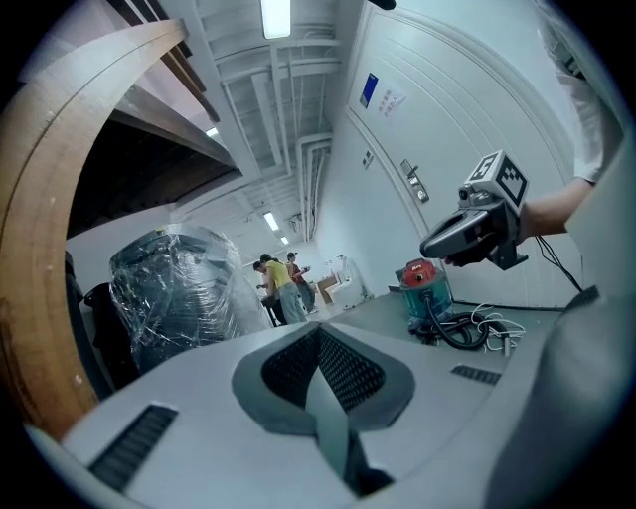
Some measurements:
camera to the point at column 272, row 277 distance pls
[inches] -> 92.1
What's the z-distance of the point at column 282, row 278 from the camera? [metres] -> 2.335
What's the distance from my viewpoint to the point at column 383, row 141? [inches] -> 40.0
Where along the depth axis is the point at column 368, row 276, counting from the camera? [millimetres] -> 2628
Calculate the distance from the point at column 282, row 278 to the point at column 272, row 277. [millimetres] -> 166
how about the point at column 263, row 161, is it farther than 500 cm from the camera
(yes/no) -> no
